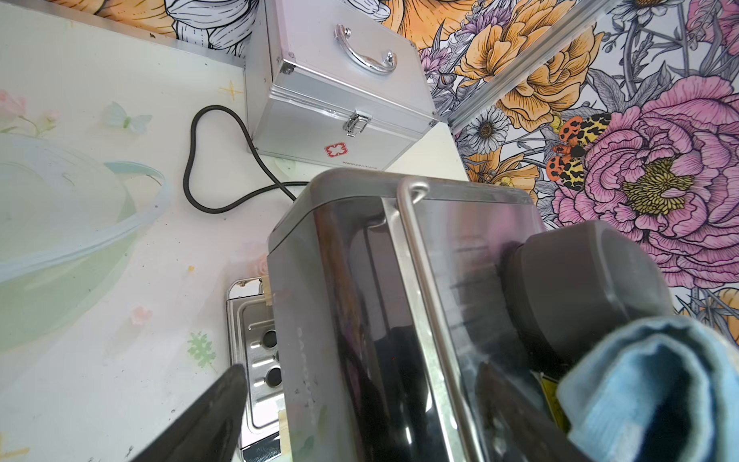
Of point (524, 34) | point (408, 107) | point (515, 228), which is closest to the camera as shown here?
point (515, 228)

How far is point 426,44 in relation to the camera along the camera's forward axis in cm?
56.7

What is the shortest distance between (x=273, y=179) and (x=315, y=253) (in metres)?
0.290

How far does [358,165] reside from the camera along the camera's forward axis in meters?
0.493

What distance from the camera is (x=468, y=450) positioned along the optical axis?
106 mm

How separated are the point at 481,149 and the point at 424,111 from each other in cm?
45.5

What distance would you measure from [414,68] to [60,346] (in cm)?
53.5

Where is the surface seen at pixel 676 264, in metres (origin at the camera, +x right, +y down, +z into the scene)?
(0.559, 0.057, 0.506)

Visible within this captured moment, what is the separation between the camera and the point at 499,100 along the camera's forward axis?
2.452 feet

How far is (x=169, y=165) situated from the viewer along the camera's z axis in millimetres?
330

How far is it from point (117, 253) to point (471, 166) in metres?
0.818

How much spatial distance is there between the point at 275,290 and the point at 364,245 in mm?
72

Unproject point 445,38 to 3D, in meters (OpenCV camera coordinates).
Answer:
(0.160, -0.381, 0.570)

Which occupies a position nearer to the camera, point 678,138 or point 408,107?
point 408,107

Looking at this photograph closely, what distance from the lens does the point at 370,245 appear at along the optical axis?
0.123 metres

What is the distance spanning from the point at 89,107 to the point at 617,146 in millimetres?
873

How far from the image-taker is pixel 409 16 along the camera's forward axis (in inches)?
19.76

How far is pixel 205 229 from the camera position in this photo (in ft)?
1.075

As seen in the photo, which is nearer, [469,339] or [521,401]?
[521,401]

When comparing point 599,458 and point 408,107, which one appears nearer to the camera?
point 599,458

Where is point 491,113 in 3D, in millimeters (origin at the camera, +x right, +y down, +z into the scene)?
(344, -311, 766)

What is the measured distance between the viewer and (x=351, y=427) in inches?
4.13

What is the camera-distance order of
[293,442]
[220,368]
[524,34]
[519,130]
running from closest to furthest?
[293,442]
[220,368]
[524,34]
[519,130]
